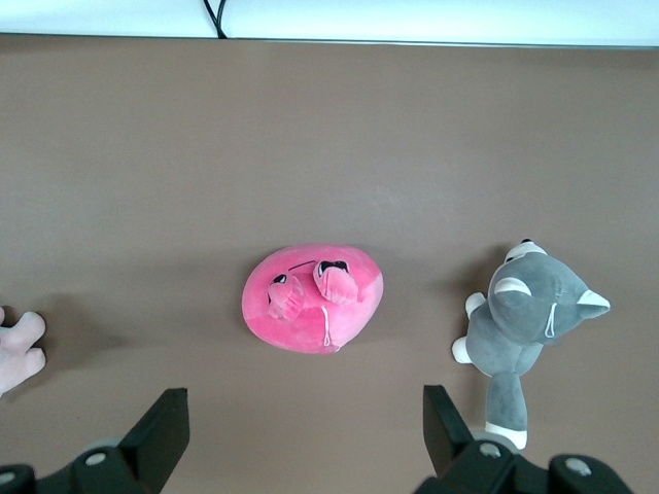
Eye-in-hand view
<question>What is the distance between the camera and the spot at (412,391)?</question>
<answer>63 cm</answer>
<question>Depth estimate for the spot at (193,418), please.</question>
<answer>62 cm</answer>
<question>How much distance lies between the spot at (318,337) and the spot at (70,459), point to point?</question>
<answer>47 cm</answer>
